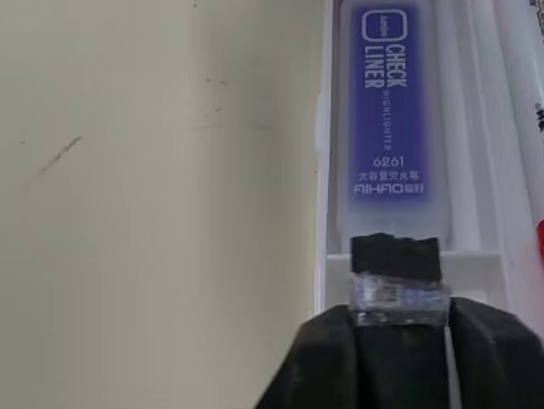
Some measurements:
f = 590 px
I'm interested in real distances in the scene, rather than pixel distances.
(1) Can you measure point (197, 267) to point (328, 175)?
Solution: 49 millimetres
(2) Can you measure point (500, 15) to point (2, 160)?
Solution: 158 millimetres
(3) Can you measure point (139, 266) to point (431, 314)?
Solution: 101 millimetres
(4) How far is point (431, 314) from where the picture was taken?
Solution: 90 millimetres
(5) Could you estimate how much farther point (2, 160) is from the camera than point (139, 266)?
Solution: 27 millimetres
